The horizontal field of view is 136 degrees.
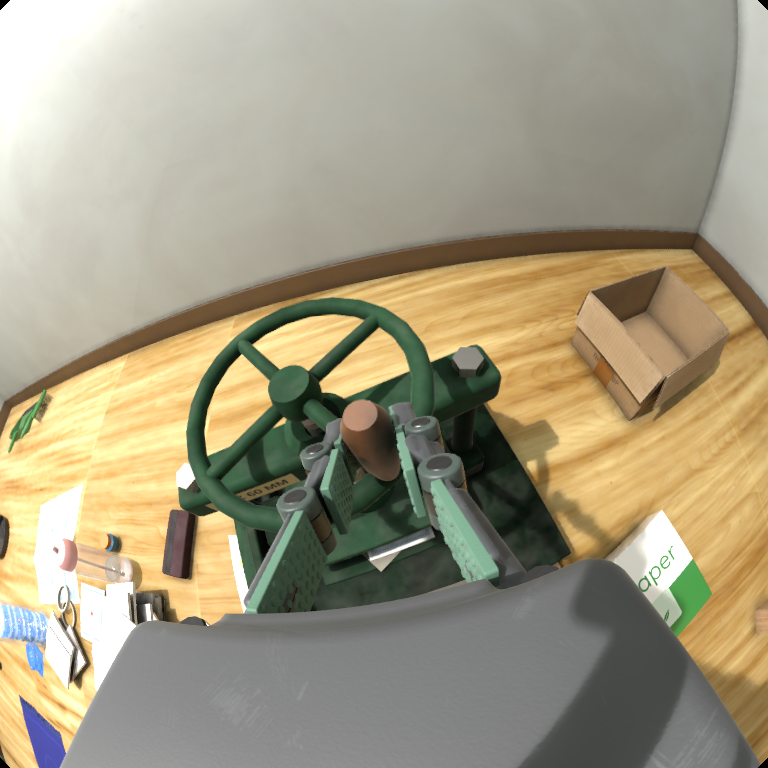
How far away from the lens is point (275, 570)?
7.5 cm

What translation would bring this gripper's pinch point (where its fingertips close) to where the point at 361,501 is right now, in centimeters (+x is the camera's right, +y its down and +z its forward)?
(-0.9, 4.2, 2.7)

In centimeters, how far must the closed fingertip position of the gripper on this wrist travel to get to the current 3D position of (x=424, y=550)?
35.9

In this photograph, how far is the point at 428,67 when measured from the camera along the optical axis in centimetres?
44.4

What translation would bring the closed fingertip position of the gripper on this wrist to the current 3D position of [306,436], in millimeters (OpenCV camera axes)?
(-68, 17, 128)

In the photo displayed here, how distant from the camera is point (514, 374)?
2.122 ft

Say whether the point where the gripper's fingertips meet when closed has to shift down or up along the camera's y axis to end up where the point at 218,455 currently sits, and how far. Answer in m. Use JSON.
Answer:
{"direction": "down", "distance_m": 0.045}

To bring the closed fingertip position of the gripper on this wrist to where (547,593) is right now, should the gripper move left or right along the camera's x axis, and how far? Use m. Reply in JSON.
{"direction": "right", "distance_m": 0.028}

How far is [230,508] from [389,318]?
0.660 feet

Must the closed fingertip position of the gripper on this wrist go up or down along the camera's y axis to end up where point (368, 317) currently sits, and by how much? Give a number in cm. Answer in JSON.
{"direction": "up", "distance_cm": 9.2}

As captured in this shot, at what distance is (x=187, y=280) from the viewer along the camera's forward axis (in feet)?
2.688

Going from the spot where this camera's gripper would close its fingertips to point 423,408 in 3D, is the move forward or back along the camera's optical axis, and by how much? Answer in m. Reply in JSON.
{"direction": "forward", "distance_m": 0.055}

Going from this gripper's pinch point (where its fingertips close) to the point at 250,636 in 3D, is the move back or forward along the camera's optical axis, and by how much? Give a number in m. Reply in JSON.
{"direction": "back", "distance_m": 0.130}

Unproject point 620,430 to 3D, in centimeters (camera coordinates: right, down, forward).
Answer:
(47.6, 9.4, 52.5)

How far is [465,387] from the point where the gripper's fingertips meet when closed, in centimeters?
16.9

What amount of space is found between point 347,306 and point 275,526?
0.204 m

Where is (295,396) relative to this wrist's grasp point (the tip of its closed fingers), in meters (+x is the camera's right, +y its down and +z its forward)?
(-0.062, -0.023, 0.071)

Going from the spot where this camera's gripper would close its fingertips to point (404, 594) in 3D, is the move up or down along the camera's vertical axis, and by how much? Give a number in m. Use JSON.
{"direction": "down", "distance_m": 0.281}

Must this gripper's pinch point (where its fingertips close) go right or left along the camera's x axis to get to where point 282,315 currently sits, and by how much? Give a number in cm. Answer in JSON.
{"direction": "left", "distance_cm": 9.8}

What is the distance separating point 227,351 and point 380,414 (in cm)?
22.2
